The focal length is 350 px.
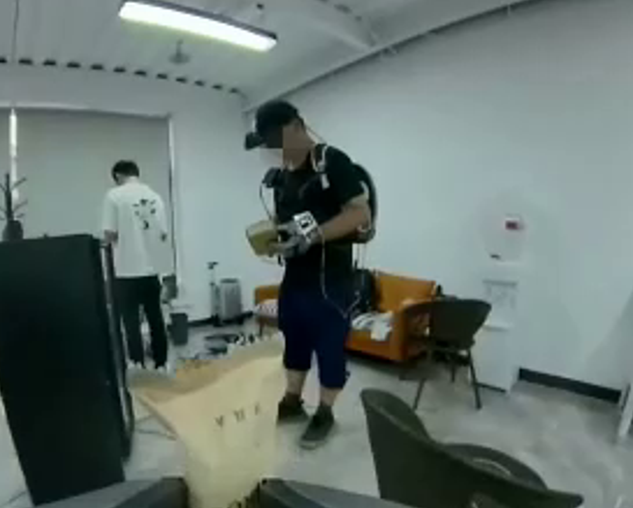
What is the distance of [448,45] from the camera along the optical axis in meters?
2.784

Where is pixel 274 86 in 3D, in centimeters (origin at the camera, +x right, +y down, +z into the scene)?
(-41.3, -192.7, 392.7)

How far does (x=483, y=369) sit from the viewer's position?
7.872 feet

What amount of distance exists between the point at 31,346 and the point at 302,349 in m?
1.259

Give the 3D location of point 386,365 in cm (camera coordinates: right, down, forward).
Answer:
(57.4, 86.6, 275.2)

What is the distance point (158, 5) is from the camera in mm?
1853

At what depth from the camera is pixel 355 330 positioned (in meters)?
2.702

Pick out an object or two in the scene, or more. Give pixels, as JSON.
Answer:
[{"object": "paper-wrapped toothbrush", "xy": [228, 418]}]

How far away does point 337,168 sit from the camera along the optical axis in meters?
1.497

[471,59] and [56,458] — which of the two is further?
[471,59]

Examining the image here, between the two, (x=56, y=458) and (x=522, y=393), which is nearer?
(x=56, y=458)

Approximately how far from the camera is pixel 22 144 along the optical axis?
2690 millimetres

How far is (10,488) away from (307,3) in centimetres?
354.5

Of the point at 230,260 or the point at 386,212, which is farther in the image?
the point at 230,260

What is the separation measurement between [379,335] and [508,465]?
166.6cm

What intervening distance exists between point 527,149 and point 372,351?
1846 mm

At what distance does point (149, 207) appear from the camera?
2.217 meters

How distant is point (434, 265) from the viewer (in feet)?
9.711
